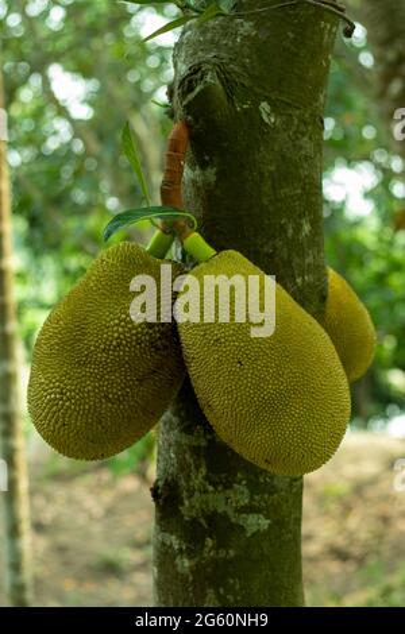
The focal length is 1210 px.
What depth would a depth sensor at the camera report for the point at (258, 158), in m? Round it.
1.8m.
What depth would a depth sensor at the camera report for the jackfruit at pixel (267, 381), in m? Round it.
1.7m.
What depth would a depth sensor at the camera report for the point at (154, 351), in m? Round it.
1.8m.
What depth would a depth sensor at the camera report for the fruit stalk at pixel (172, 190), in m? Round it.
1.8m.
What depth would a depth sensor at the camera report for the green leaf at pixel (145, 215), in m? Round it.
1.7m.
What depth would a depth sensor at the camera report for the point at (224, 285), in m? Round it.
1.7m.
